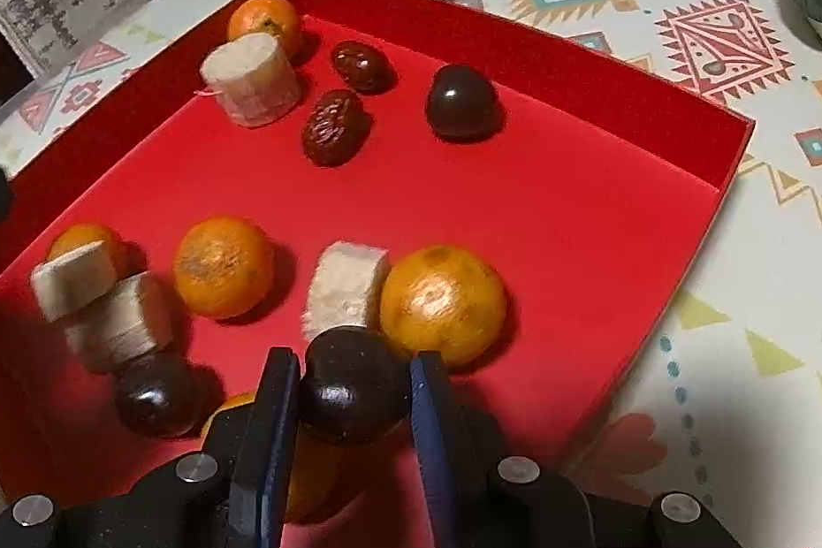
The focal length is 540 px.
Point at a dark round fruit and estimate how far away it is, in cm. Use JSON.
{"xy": [353, 397], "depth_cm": 11.2}
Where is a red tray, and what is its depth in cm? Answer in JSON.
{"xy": [649, 180], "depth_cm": 16.7}
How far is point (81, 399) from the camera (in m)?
0.17
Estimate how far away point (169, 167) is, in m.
0.23
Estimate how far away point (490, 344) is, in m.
0.14
